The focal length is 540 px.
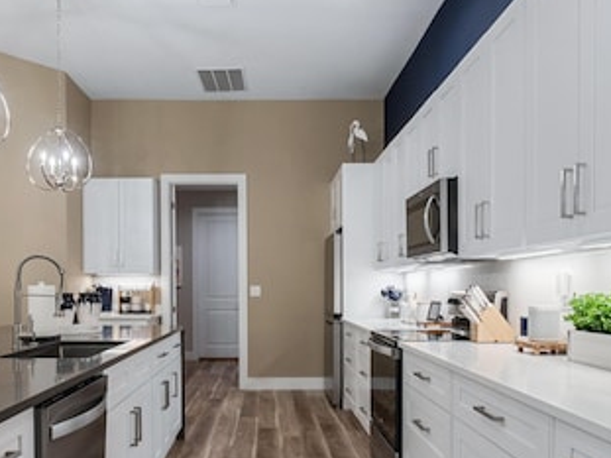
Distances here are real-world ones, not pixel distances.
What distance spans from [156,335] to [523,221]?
2.03 m

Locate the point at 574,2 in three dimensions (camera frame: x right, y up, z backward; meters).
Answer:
(0.89, 0.74, -1.98)

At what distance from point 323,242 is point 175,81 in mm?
2300

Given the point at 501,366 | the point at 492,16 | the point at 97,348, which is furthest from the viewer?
the point at 492,16

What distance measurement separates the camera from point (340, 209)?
521 cm

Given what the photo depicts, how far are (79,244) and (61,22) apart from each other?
2172 millimetres

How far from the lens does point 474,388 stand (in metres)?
1.89

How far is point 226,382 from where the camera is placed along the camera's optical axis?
645 centimetres

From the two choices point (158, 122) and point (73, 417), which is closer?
point (73, 417)

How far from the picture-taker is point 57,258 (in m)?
5.18

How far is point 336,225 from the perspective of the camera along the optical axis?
5436mm

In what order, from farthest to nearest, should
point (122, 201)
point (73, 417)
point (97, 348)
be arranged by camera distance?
1. point (122, 201)
2. point (97, 348)
3. point (73, 417)

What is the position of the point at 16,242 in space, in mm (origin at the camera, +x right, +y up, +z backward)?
(-2749, -146, -4976)

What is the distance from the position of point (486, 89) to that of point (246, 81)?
3.45 meters

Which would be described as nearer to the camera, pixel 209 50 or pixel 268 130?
pixel 209 50

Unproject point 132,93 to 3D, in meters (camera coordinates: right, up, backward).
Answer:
(-1.89, 1.43, -5.98)

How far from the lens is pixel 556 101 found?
81.2 inches

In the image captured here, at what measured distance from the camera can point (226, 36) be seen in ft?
15.6

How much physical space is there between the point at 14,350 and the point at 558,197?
229 centimetres

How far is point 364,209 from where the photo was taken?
5.11 m

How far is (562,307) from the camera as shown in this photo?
249cm

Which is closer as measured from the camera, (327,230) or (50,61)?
(50,61)

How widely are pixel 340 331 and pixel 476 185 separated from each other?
8.23 ft
